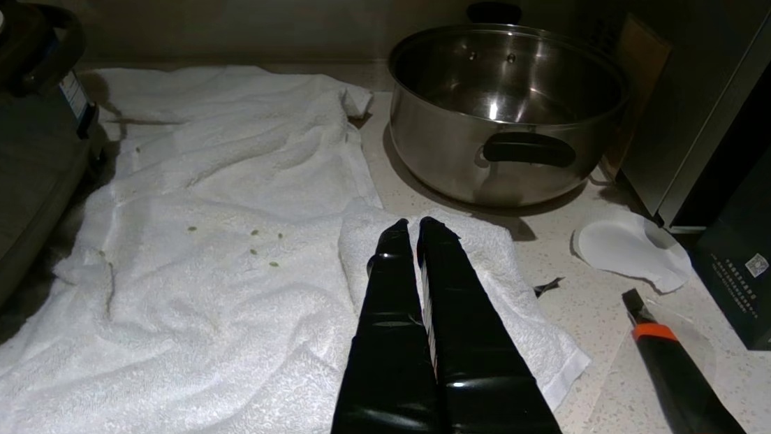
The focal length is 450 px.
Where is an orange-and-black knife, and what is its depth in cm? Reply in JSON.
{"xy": [691, 398], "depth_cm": 32.7}
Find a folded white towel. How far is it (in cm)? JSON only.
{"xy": [495, 279], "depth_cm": 33.7}
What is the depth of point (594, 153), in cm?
44.4
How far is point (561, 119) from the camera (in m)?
0.54
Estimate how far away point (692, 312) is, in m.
0.41
